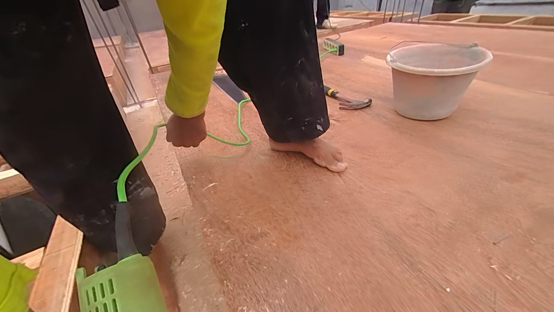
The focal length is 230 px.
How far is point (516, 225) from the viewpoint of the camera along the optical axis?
0.391m

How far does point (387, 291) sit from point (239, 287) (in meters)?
0.208

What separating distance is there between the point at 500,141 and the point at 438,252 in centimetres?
44.3

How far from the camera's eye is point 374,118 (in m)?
0.726

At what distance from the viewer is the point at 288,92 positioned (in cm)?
46.4

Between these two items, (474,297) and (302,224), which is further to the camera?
(302,224)

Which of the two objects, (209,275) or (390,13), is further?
(390,13)

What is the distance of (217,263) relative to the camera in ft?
1.226

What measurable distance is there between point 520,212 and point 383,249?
0.270 meters

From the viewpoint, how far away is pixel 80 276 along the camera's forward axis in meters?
0.195

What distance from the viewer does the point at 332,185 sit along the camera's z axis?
0.509m

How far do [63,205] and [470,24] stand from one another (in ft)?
9.668

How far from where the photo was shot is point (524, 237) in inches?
14.65

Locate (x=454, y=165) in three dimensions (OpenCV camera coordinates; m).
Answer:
(0.409, 0.023, 0.536)

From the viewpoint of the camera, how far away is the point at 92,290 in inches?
7.16

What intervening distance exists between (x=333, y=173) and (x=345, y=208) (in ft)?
0.347

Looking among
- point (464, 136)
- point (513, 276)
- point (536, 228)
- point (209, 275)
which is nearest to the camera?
point (513, 276)

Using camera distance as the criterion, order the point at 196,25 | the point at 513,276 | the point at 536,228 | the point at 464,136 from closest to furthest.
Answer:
the point at 196,25
the point at 513,276
the point at 536,228
the point at 464,136

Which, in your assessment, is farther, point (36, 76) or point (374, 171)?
point (374, 171)

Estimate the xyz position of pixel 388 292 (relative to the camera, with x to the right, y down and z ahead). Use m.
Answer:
(0.154, 0.188, 0.322)

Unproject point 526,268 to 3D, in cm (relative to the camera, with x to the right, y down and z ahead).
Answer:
(35.9, 16.1, 33.5)

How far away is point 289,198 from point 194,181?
0.232 meters

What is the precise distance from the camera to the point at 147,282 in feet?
0.668
